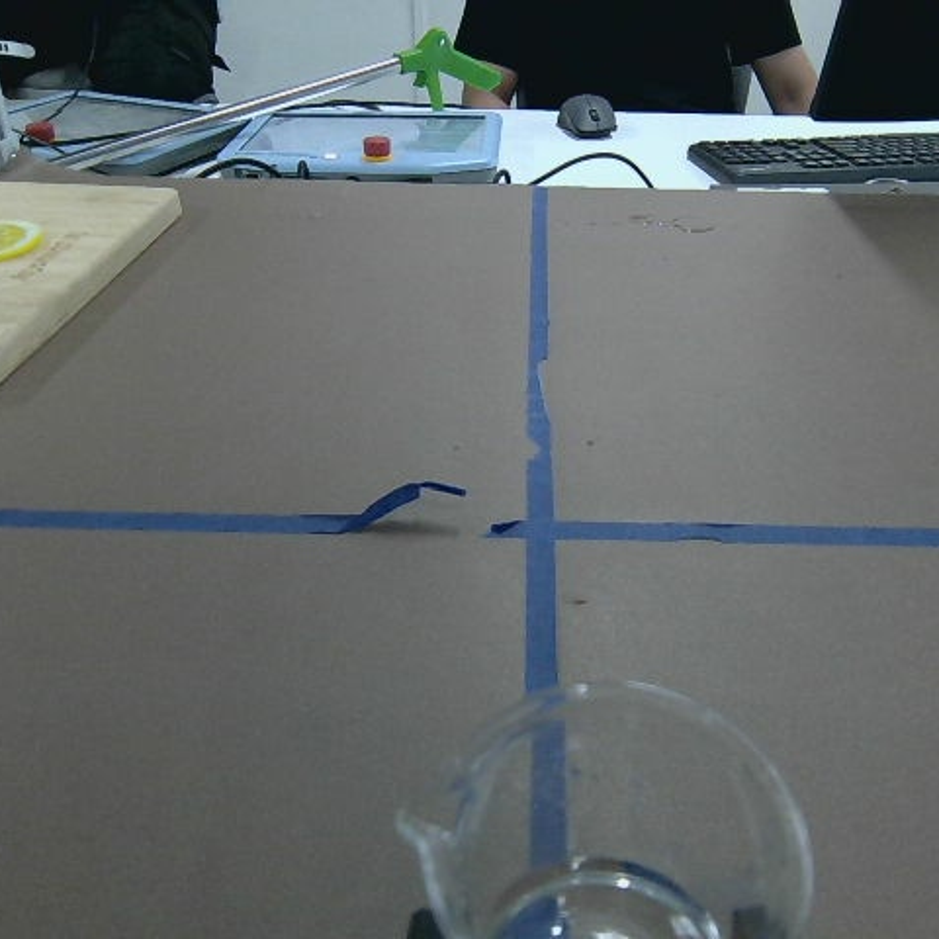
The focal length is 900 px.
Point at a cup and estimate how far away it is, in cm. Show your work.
Location: (607, 812)
Endpoints: (402, 810), (799, 810)
Apparent size = 799 - 402 = 397 px
Real size: about 10.0 cm
Distance = focal length * real size / apparent size = 900 * 10.0 / 397 = 22.7 cm
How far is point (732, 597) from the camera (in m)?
0.296
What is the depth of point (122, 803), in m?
0.227
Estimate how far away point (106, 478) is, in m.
0.343
